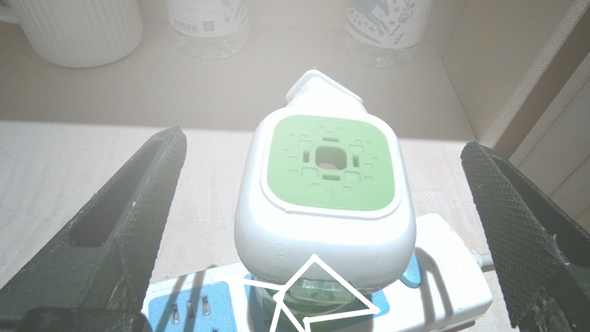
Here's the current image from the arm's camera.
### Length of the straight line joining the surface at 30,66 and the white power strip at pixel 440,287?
357 millimeters

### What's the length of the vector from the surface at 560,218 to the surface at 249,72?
273 millimeters

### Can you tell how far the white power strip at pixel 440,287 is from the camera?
163 millimeters

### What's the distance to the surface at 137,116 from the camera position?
277 millimeters

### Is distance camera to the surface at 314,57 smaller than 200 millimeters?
No

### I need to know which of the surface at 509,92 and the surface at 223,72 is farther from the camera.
The surface at 223,72

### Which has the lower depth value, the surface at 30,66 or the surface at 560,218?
The surface at 560,218

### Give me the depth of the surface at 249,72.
317 millimeters

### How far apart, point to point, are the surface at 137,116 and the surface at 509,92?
265 millimeters

